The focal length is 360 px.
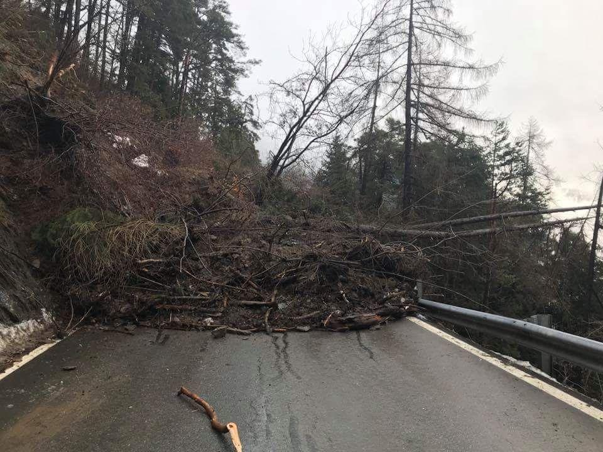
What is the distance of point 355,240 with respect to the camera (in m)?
7.82

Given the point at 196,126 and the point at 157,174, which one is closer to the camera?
the point at 157,174

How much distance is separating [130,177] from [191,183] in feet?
8.16

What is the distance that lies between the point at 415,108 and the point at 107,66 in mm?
16090

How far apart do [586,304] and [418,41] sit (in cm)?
1413

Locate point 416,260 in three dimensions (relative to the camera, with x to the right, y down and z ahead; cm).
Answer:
(237, 72, 738)

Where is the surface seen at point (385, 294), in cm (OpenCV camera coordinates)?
(151, 124, 641)

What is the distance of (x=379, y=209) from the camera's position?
41.2ft

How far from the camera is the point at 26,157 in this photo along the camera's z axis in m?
6.38

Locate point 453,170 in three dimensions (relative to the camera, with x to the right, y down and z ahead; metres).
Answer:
(6.64, -2.43, 15.58)

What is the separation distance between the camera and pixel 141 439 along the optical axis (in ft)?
8.25

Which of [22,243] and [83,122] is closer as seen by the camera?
[22,243]

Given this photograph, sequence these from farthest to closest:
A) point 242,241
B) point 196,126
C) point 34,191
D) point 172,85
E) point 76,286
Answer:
point 172,85
point 196,126
point 242,241
point 34,191
point 76,286

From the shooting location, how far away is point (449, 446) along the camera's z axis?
2.52 metres

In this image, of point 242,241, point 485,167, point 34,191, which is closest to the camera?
point 34,191

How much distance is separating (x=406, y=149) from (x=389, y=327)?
37.0 ft

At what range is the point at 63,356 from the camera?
378 centimetres

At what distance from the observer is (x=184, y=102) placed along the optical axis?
2241cm

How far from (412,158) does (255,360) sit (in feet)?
43.1

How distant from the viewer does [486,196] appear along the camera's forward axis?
19578mm

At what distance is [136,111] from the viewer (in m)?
8.47

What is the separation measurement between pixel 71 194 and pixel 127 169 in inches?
50.6

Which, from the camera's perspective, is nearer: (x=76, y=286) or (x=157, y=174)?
(x=76, y=286)
